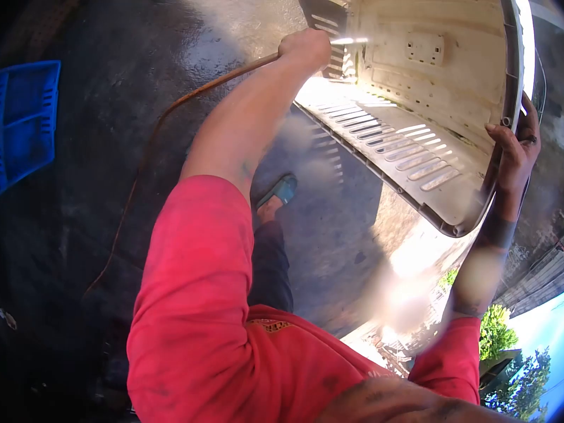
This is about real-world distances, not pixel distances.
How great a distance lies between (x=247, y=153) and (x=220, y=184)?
0.152 feet

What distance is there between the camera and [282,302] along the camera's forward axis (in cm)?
63.7

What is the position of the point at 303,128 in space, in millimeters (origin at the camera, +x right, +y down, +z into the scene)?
(104, -411, 1023)

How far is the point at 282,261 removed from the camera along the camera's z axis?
2.531 feet

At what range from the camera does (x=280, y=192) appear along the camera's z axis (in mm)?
1100

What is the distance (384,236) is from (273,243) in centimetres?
129.8

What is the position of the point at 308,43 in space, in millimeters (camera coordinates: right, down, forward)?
(38, -257, 258)

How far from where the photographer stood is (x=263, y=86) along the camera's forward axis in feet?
0.701

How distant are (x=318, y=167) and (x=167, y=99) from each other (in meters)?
0.804

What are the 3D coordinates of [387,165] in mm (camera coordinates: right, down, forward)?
(232, -101, 432)

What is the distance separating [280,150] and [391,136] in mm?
619

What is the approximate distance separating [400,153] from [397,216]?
1283 mm

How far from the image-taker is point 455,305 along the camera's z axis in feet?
0.793

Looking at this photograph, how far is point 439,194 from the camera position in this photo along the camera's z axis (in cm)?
33.5

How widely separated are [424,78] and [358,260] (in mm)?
1600

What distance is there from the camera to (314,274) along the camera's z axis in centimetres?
163.2

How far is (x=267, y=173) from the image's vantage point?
3.518ft

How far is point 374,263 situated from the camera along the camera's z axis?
1952mm
